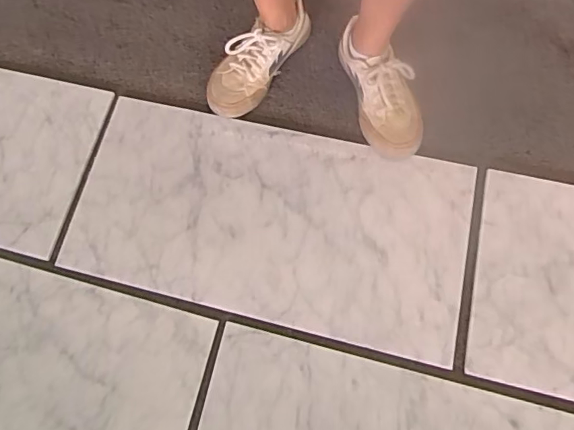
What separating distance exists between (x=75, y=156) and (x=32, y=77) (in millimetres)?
182

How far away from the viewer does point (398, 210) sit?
0.820 metres

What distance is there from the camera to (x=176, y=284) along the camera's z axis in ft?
2.623

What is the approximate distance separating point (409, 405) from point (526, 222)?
1.037ft

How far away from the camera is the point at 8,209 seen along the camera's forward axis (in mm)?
833

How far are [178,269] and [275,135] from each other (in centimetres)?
26.7

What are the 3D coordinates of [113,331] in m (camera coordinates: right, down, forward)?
(-0.263, 0.173, 0.790)

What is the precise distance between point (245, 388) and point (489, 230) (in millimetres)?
426

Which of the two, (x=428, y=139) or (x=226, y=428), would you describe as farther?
(x=428, y=139)

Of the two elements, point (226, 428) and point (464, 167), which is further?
point (464, 167)

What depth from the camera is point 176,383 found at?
0.770 m

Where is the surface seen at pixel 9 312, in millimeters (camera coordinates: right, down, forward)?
(-430, 148, 800)

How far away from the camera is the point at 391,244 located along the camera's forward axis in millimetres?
805

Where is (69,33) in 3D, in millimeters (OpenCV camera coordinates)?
(-407, -339, 921)

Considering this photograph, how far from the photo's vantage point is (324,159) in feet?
2.789

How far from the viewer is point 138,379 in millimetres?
772

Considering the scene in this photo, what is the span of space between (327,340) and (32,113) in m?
0.628

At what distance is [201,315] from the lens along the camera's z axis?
2.598 feet

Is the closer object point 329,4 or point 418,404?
point 418,404

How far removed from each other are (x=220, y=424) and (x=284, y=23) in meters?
0.602

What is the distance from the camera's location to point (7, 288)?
807 mm
